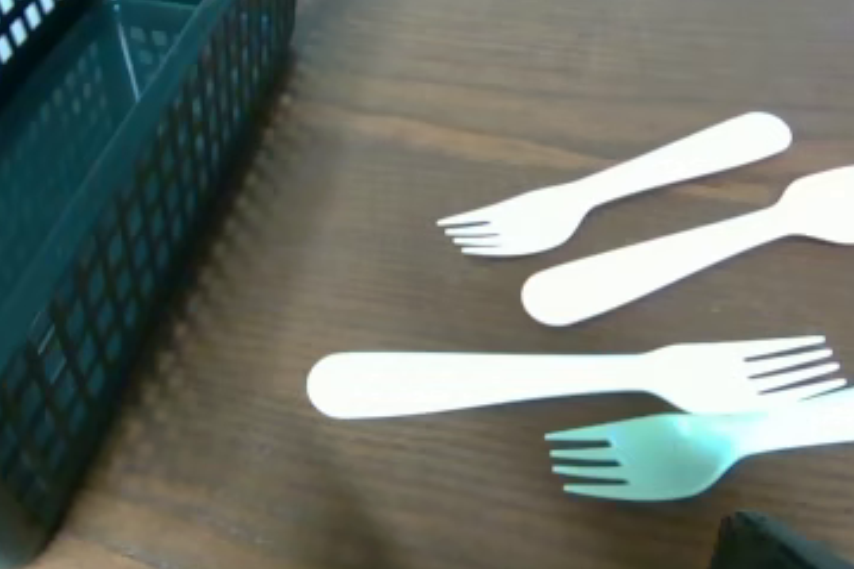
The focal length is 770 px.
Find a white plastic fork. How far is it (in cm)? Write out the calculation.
Pixel: (712, 377)
Edge pixels: (307, 390), (830, 371)
Span in pixels = sqrt((830 - 307)^2 + (390 - 371)^2) = 523 px
Physical span ≈ 16.8 cm
Depth = focal length * physical span / span in pixels = 770 * 16.8 / 523 = 24.7 cm
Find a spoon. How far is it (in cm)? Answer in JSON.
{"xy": [843, 203], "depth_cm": 29.3}
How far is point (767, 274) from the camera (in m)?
0.271
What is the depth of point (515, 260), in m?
0.275
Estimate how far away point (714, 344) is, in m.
0.253
